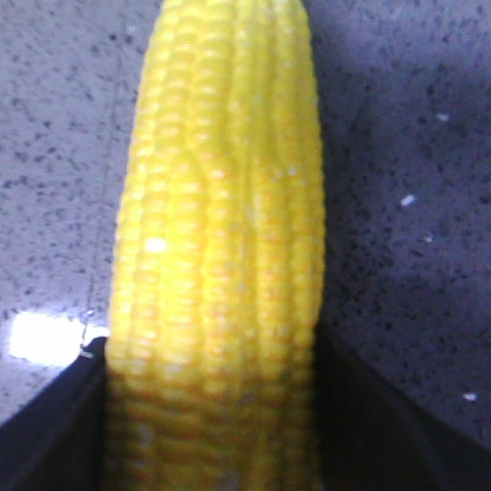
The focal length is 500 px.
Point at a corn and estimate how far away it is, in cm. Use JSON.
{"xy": [215, 302], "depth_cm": 9.2}
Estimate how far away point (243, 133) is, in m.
0.099
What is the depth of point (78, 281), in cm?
15.6
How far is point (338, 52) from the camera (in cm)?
14.7
